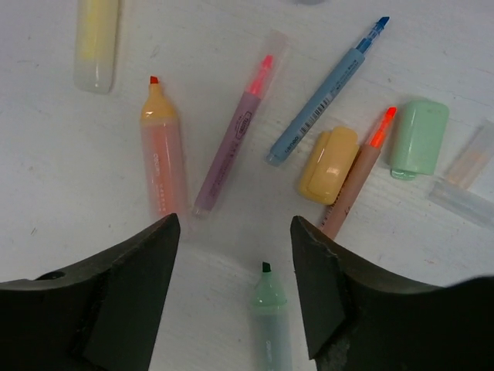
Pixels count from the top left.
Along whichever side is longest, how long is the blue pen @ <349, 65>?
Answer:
about 107 mm
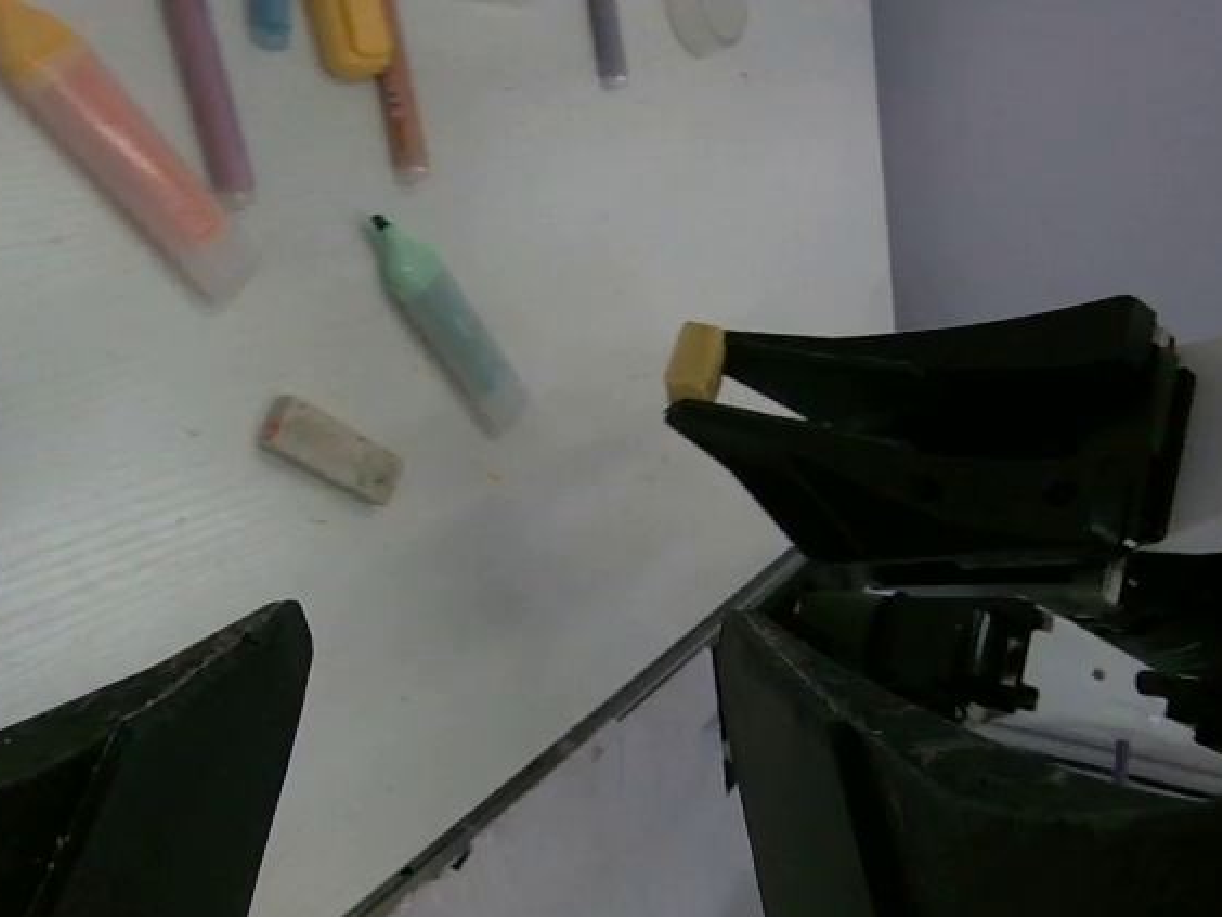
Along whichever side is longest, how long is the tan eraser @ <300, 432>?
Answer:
about 55 mm
